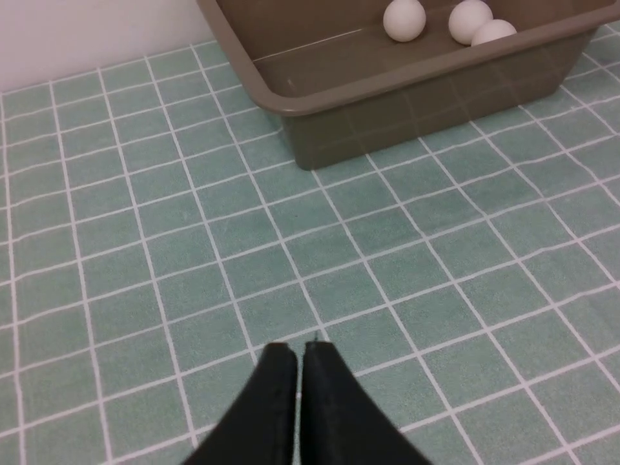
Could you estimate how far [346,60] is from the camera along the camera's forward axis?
551 mm

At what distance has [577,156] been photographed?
47.7cm

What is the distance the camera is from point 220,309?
0.379 meters

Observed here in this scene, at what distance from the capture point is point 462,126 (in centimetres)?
49.8

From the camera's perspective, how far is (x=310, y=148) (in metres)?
0.434

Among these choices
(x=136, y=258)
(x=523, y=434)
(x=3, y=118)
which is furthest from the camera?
(x=3, y=118)

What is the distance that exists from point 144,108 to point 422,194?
0.853ft

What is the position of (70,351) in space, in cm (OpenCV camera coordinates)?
(-15.0, 7.5, 35.9)

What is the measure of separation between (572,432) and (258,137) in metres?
0.314

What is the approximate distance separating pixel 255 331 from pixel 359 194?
141mm

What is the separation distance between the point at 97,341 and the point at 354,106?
233 millimetres

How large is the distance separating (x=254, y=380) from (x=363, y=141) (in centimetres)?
37.1

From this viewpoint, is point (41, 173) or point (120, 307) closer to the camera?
point (120, 307)

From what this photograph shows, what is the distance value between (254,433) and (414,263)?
333 mm

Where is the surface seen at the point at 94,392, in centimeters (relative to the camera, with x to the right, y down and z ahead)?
(-12.8, 9.5, 34.1)

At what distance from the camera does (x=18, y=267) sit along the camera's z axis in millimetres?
404

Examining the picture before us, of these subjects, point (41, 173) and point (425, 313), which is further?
point (41, 173)

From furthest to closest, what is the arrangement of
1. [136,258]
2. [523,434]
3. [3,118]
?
[3,118], [136,258], [523,434]

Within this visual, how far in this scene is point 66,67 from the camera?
1.830ft

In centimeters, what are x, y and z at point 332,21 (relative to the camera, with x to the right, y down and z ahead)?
(2.2, -20.4, 57.1)

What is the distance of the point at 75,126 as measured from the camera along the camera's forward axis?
50.8 cm

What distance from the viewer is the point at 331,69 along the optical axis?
54.3 centimetres

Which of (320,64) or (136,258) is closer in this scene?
(136,258)
